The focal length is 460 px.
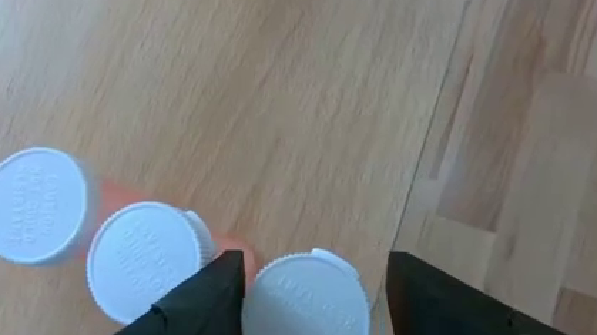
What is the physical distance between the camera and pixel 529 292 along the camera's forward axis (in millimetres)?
281

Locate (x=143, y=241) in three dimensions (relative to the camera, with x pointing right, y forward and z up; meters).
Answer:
(-0.034, 0.098, -0.016)

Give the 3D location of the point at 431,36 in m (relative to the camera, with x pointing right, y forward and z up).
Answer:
(0.047, 0.169, 0.047)

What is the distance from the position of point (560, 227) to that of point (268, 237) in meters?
0.219

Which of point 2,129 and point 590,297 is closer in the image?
point 2,129

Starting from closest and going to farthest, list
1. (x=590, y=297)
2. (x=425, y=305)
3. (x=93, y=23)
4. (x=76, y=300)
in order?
(x=425, y=305)
(x=76, y=300)
(x=93, y=23)
(x=590, y=297)

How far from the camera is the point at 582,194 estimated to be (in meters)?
0.293

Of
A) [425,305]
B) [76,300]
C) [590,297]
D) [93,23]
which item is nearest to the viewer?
[425,305]

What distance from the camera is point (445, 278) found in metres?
0.090

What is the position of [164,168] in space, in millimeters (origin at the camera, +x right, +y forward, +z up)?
(-48, 165, -1)

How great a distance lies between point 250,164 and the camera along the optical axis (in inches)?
6.41

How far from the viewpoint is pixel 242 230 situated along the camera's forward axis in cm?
15.7

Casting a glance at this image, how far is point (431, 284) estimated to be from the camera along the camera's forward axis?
0.282ft

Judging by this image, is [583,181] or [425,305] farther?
[583,181]

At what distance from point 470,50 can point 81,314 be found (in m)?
0.286

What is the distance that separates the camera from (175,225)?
0.099 m

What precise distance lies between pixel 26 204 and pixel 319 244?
0.290 ft

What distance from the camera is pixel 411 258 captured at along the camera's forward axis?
0.331 ft

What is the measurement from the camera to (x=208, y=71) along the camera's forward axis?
172 mm

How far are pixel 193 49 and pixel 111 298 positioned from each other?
0.354 ft

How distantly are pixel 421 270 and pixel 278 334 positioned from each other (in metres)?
0.032

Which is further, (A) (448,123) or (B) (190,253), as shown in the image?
(A) (448,123)

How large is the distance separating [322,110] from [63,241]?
0.097m
